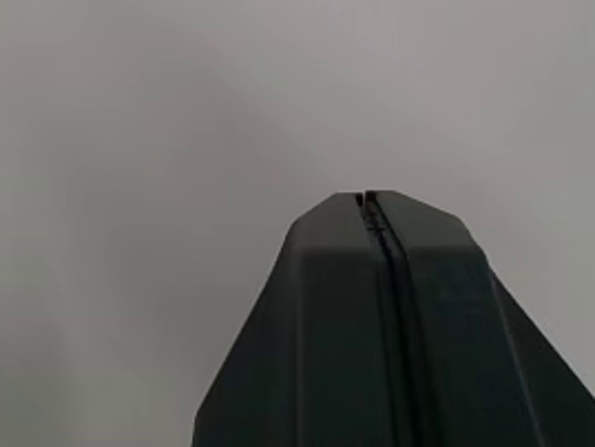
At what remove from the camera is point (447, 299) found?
0.224 ft

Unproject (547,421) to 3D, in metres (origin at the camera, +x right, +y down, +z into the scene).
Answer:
(0.018, 0.014, 0.065)

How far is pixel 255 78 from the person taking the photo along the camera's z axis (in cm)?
15.3

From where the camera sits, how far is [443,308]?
68 millimetres

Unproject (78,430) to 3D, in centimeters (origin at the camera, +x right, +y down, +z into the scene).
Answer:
(-2.8, 2.6, 11.3)

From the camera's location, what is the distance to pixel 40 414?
0.115 m

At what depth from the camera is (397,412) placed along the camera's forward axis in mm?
62

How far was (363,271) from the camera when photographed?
0.236 feet

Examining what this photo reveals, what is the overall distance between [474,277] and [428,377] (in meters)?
0.011

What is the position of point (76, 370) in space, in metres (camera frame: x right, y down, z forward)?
(-0.030, 0.020, 0.119)

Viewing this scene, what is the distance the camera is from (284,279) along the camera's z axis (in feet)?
0.244

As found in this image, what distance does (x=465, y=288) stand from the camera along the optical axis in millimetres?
69

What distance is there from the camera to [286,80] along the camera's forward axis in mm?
154
